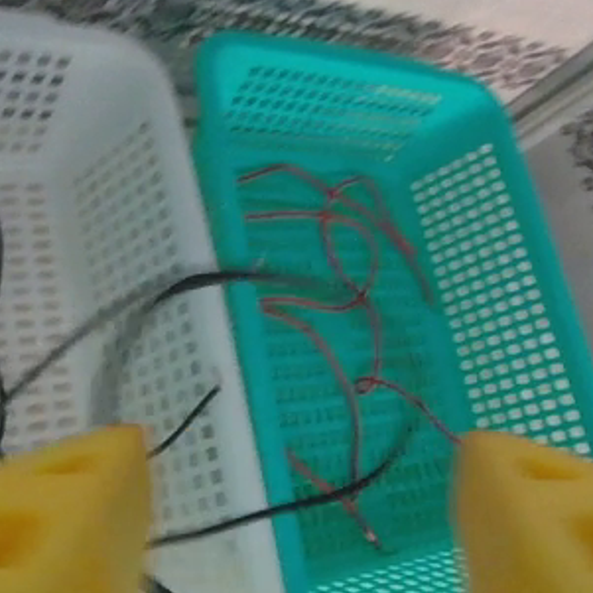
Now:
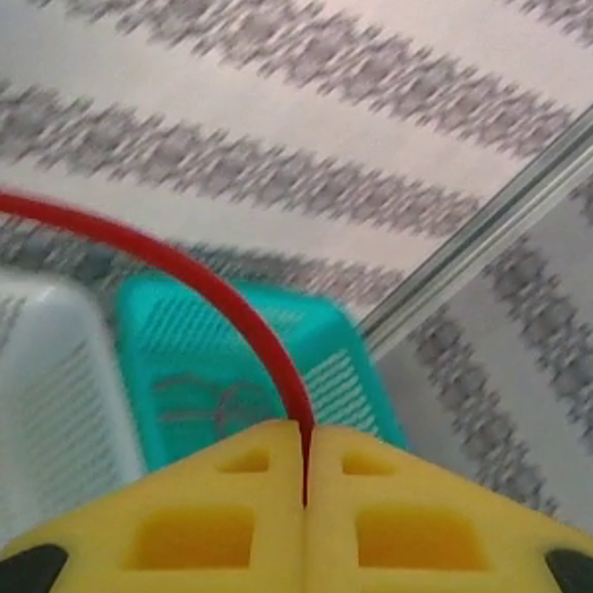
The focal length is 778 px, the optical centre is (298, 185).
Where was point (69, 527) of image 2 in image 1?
on the gripper
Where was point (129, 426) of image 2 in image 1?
[206, 235]
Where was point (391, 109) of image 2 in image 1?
out of view
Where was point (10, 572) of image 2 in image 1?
on the gripper
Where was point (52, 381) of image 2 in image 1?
[110, 166]
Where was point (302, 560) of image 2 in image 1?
on the gripper
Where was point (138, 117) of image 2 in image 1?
out of view
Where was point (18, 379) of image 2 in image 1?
[70, 159]
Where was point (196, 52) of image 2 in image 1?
out of view
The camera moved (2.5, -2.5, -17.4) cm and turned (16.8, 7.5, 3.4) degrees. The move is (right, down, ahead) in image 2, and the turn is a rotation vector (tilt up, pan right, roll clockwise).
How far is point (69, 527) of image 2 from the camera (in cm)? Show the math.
Match in image 1: it moves with the camera, so can't triangulate
Depth by eye ≈ 6.7 cm
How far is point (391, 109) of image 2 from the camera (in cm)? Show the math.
Match in image 1: out of view, so can't triangulate
Depth by eye ≈ 66.9 cm
